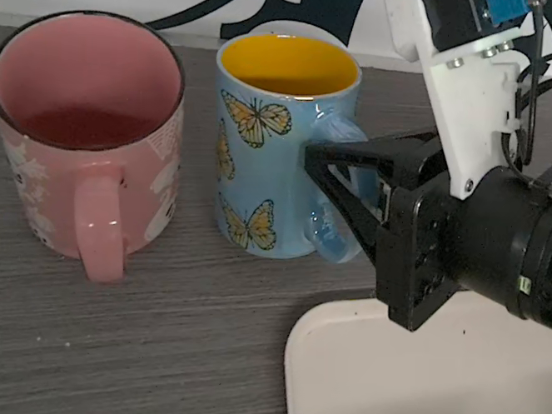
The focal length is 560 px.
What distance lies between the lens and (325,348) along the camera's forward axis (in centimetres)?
37.6

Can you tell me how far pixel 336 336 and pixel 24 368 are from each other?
0.173 m

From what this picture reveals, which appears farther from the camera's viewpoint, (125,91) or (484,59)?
(125,91)

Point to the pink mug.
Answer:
(83,133)

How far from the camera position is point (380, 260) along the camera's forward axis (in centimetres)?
24.5

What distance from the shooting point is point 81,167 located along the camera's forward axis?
29.1 cm

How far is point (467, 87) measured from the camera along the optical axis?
221mm

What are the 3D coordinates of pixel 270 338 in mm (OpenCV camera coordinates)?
(2, 77, 379)

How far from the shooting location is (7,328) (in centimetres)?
36.3

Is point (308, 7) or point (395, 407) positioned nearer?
point (395, 407)

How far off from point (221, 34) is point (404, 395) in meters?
0.329

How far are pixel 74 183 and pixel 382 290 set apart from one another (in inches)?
6.12

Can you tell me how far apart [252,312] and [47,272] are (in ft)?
0.397

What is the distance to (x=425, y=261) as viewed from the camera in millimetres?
234

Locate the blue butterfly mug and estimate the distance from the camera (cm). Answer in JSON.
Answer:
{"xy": [280, 149], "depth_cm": 30.4}

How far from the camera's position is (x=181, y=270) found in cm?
39.3

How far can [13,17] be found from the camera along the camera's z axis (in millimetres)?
485

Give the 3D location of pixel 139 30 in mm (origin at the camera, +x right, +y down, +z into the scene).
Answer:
(-70, -93, 329)

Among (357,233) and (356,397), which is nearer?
(357,233)
